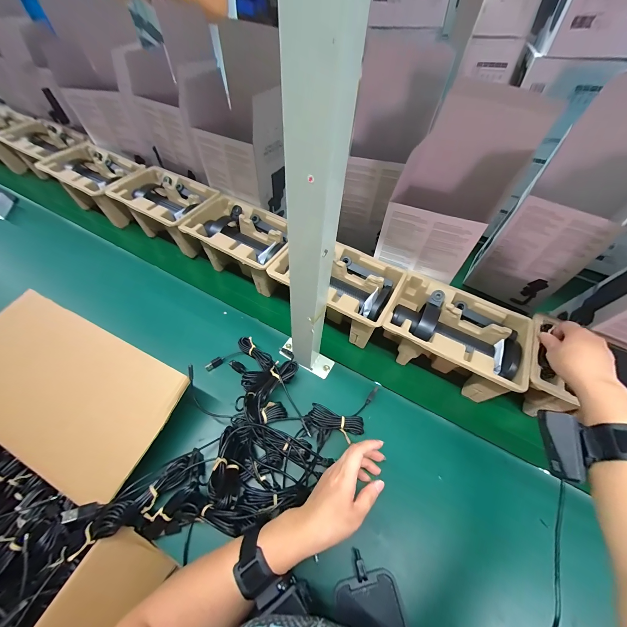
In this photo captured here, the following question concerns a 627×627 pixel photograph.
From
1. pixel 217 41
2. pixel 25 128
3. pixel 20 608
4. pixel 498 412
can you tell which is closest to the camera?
pixel 20 608

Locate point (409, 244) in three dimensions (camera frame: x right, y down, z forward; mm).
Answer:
(168, -120, 466)

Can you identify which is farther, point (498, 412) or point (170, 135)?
point (170, 135)

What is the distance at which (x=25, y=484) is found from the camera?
0.436 metres

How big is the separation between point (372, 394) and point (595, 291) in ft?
1.484

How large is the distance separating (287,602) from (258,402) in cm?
21.3

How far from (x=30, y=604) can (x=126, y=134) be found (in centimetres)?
86.7

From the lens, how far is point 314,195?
0.213 metres

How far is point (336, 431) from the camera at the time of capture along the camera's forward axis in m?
0.429

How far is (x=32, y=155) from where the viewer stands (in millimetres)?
679

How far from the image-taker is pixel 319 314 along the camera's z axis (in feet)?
1.200

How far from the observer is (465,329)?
47.8 centimetres

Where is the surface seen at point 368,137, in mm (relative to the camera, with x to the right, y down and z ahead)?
(115, -368, 558)

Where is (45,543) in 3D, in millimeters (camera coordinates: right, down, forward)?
(-376, 323, 375)

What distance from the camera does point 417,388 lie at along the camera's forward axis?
0.537 metres

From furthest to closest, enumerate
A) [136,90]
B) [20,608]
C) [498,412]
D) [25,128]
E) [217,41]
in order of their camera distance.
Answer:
[25,128] → [136,90] → [217,41] → [498,412] → [20,608]

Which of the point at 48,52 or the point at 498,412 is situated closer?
the point at 498,412

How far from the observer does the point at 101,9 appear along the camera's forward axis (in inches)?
32.91

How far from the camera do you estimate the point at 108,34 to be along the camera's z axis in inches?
34.26

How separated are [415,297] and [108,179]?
739mm

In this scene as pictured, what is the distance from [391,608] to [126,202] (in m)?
0.808

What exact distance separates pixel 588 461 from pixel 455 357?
0.561 ft

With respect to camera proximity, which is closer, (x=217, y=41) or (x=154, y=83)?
(x=217, y=41)
